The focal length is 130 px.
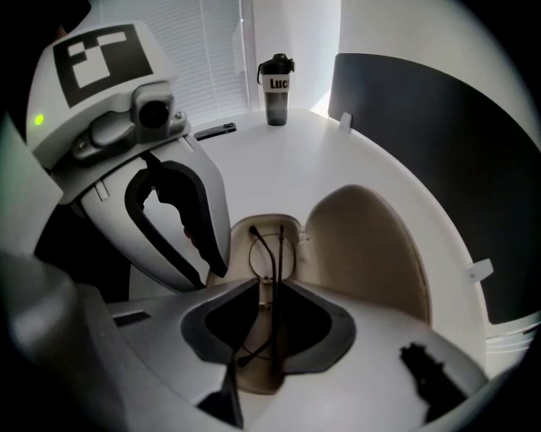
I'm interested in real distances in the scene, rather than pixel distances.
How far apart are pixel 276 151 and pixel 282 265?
0.798 feet

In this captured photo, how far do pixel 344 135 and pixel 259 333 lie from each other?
482 mm

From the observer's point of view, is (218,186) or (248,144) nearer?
(218,186)

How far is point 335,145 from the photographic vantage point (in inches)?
11.13

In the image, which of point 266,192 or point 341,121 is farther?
point 341,121

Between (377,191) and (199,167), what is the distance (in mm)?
271

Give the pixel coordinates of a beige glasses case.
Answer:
[363,245]

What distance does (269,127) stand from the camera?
357 millimetres

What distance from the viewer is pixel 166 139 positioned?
68mm

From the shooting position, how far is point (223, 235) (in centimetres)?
9.8

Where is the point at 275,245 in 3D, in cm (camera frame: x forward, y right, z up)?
(13.3, 0.4, -3.2)

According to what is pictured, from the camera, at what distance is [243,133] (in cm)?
34.0

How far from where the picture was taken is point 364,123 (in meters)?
0.273

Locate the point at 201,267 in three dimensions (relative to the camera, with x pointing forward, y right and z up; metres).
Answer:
(0.140, -0.087, -0.063)

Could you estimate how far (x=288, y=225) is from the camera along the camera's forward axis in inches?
5.43

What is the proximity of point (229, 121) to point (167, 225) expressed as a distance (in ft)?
1.547

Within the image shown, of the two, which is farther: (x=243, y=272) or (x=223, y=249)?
(x=243, y=272)

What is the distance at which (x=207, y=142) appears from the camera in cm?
33.0
